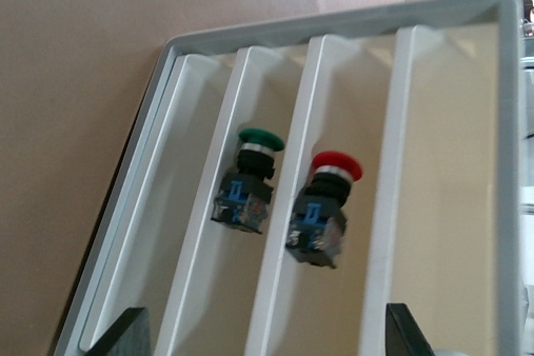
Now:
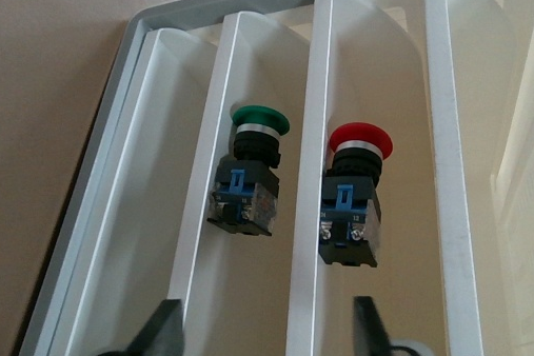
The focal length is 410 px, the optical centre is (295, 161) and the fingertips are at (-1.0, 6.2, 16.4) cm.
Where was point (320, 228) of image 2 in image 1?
[288, 237]
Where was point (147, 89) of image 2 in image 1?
[175, 103]
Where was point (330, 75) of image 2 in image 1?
[314, 110]
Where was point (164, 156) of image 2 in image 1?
[186, 159]
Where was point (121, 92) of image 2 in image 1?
[153, 109]
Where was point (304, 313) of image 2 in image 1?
[266, 300]
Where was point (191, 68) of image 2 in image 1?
[212, 83]
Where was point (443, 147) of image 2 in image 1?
[384, 185]
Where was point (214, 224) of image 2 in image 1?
[216, 222]
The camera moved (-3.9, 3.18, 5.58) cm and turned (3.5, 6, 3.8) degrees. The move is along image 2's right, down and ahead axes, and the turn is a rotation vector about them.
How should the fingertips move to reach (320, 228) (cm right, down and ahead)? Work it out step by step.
In image 1: (288, 237)
Lens distortion: small
With the camera's turn undone = (288, 237) rotated by (-3.5, -6, -3.8) degrees = (250, 266)
Shift in x = 250 - 320 = -70 px
Pixels from centre = 250 - 295 = -45 px
Depth = (focal length * move right - pixels from centre * move ahead) / shift = (410 * (-3.9) - (-45) * 5.58) / (-70) = (-1599 - (-251.1)) / (-70) = -1347.9 / (-70) = 19.3 cm
Right of the camera = (x - centre x) * depth / focal length = (320 - 295) * 19.3 / 410 = 1.2 cm
Down from the camera = (y - centre y) * depth / focal length = (228 - 161) * 19.3 / 410 = 3.2 cm
Offset = (right, down, depth) - fingertips = (1.2, 3.2, 19.3) - (-1.0, 6.2, 16.4) = (2.2, -3.0, 2.9) cm
Between the fingers? no
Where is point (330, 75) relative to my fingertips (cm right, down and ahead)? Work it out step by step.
In image 1: (314, 110)
Lens distortion: small
With the camera's turn undone = (314, 110) rotated by (-3.5, -6, -3.8) degrees = (268, 136)
Shift in x = 268 - 330 = -62 px
Pixels from centre = 268 - 295 = -27 px
Depth = (focal length * move right - pixels from centre * move ahead) / shift = (410 * (-3.9) - (-27) * 5.58) / (-62) = (-1599 - (-150.66)) / (-62) = -1448.34 / (-62) = 23.4 cm
Right of the camera = (x - centre x) * depth / focal length = (330 - 295) * 23.4 / 410 = 2.0 cm
Down from the camera = (y - centre y) * depth / focal length = (75 - 161) * 23.4 / 410 = -4.9 cm
Offset = (right, down, depth) - fingertips = (2.0, -4.9, 23.4) - (-1.0, 6.2, 16.4) = (3.0, -11.1, 7.0) cm
Between the fingers? no
